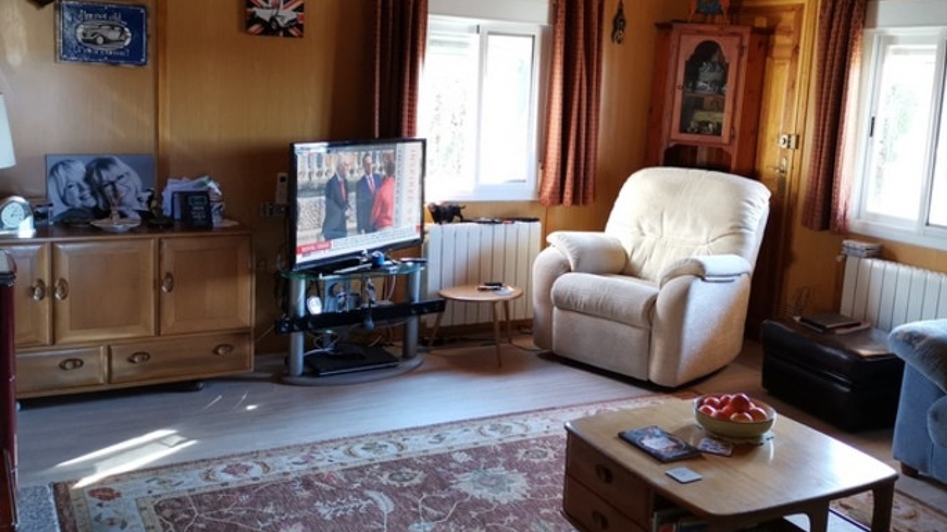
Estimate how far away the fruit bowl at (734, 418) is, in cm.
314.1
